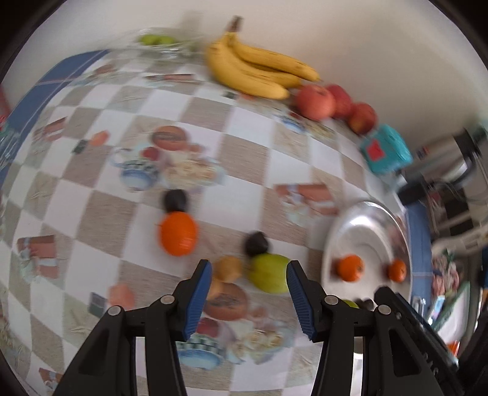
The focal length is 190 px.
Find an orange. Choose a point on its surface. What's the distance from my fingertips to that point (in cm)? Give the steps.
Where the fingertips would meet: pixel (246, 263), depth ~ 13.1 cm
Orange: pixel (178, 230), depth ~ 14.7 cm
Forward = object depth - fingertip depth = 14.7 - 13.1 = 1.6 cm
Right of the fingertips ~ -5.6 cm
Down from the fingertips ~ -2.2 cm
Total distance = sqrt(forward**2 + right**2 + down**2) = sqrt(1.6**2 + (-5.6)**2 + (-2.2)**2) = 6.2 cm
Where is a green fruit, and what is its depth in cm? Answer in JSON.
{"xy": [268, 271], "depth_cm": 16.0}
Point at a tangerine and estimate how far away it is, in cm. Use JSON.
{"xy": [397, 271], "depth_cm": 22.9}
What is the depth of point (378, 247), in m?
0.259
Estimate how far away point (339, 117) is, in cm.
32.5
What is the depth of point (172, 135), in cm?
21.0
